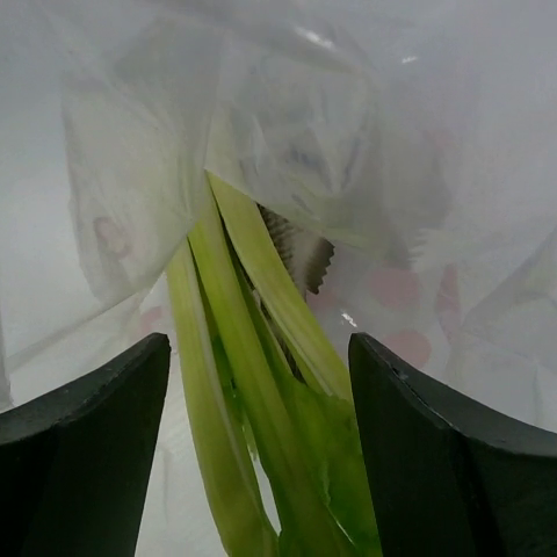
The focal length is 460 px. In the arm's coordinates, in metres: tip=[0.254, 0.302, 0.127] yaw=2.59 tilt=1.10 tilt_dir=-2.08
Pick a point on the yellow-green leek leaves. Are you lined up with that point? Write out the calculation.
Yellow-green leek leaves: at (269, 441)
Where the gripper would land if lowered vertically: (261, 347)
Error right in the image ≈ 0.003 m
Error up in the image ≈ -0.032 m
Image right, in the arm's axes = (cos(yaw), sin(yaw)) = (cos(2.59), sin(2.59)) = (-0.852, 0.524)
Image up, in the arm's axes = (-sin(yaw), cos(yaw)) = (-0.524, -0.852)
Move = error right · image right + error up · image up = 0.003 · (-0.852, 0.524) + (-0.032) · (-0.524, -0.852) = (0.014, 0.029) m
New position = tip + move = (0.254, 0.302) + (0.014, 0.029) = (0.268, 0.331) m
Length of the move = √(0.014² + 0.029²) = 0.032 m
Lined up (within 0.02 m)? 0.032 ≥ 0.02, so no
